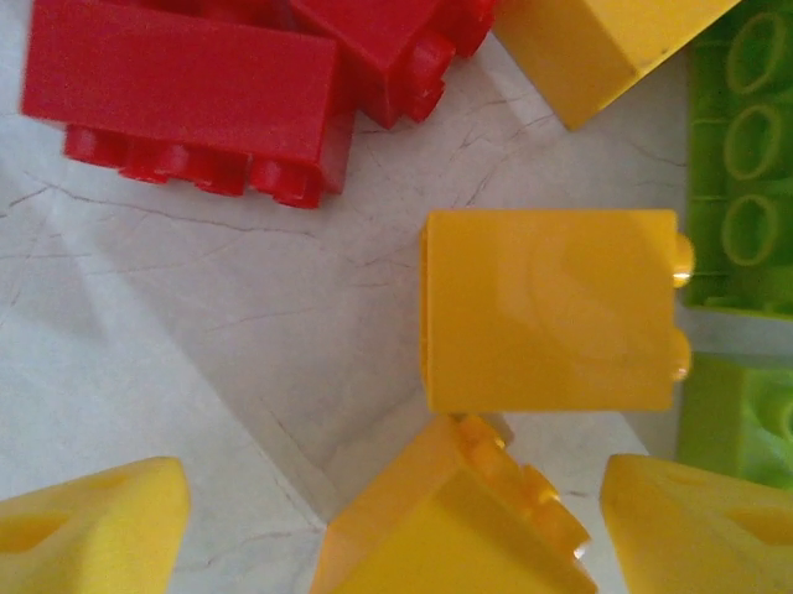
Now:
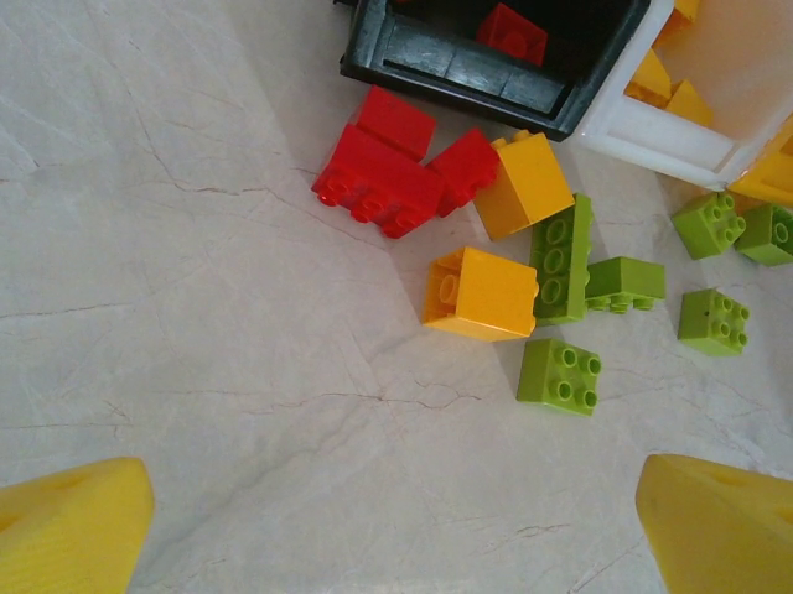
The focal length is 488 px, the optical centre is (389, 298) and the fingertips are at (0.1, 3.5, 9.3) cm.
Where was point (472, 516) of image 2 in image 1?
out of view
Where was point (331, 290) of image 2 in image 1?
[217, 346]
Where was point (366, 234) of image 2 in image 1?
[261, 214]
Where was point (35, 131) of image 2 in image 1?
out of view
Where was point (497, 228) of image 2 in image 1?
[571, 101]
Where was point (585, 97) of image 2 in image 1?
out of view
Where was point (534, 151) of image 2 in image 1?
out of view
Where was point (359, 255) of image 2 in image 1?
[258, 261]
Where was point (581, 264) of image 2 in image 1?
out of view
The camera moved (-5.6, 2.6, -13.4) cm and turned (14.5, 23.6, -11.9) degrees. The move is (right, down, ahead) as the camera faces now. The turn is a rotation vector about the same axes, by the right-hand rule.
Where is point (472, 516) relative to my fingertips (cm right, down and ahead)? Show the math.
Same point in image 1: out of view, so can't triangulate
Estimated depth ≈ 22.2 cm
Right of the camera = (x − centre x) × depth ÷ focal length = (472 − 389) × 22.2 ÷ 488 = 3.8 cm
Down from the camera = (y − centre y) × depth ÷ focal length = (516 − 298) × 22.2 ÷ 488 = 9.9 cm
Offset = (right, down, depth) − fingertips = (3.8, 9.9, 22.2) − (0.1, 3.5, 9.3) = (3.7, 6.4, 12.9) cm
Would the fingertips close on that exact spot? no
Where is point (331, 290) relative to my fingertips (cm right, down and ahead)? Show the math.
Same point in image 1: (217, 346)
Lens distortion: small
With the camera's turn undone = (217, 346) rotated by (-14.5, -23.6, 11.9) degrees = (-113, 435)
Parallax in x = -113 − 331 = -444 px
Pixels from centre = -113 − 389 = -502 px
Depth = (focal length × move right − pixels from centre × move ahead) ÷ parallax = (488 × (-5.6) − (-502) × (-13.4)) ÷ (-444) = (-2732.8 − 6726.8) ÷ (-444) = -9459.6 ÷ (-444) = 21.3 cm
Right of the camera = (x − centre x) × depth ÷ focal length = (331 − 389) × 21.3 ÷ 488 = -2.5 cm
Down from the camera = (y − centre y) × depth ÷ focal length = (290 − 298) × 21.3 ÷ 488 = -0.3 cm
Offset = (right, down, depth) − fingertips = (-2.5, -0.3, 21.3) − (0.1, 3.5, 9.3) = (-2.6, -3.8, 12.0) cm
Would the fingertips close on that exact spot? no
